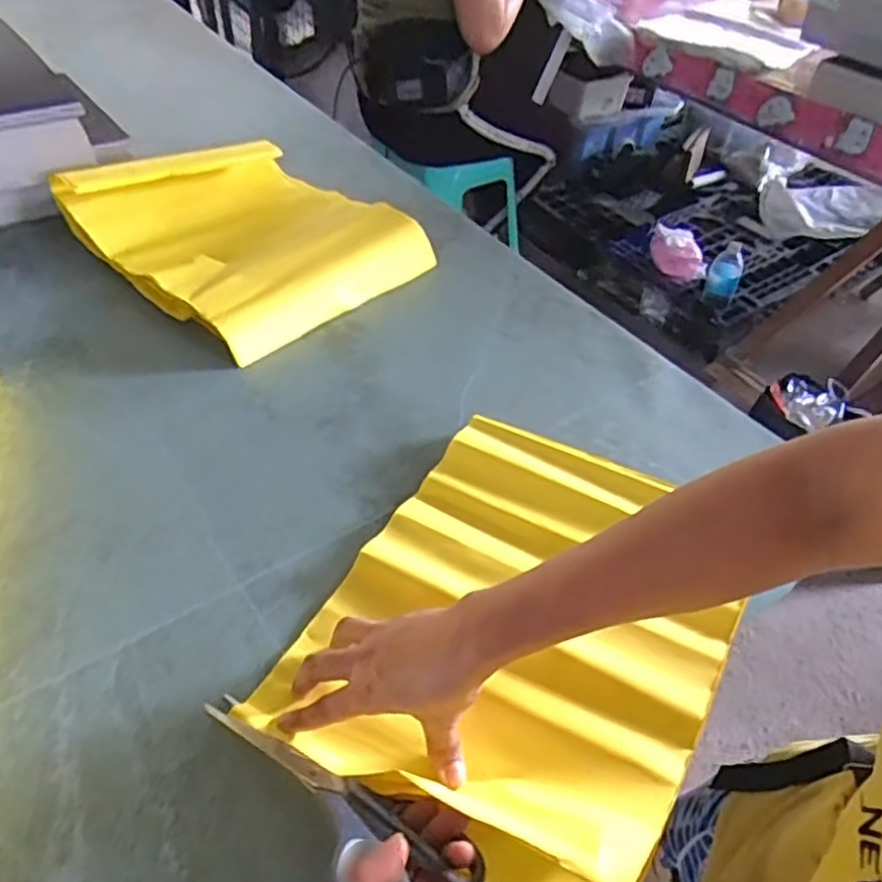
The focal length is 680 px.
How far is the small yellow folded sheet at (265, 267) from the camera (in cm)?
76.2
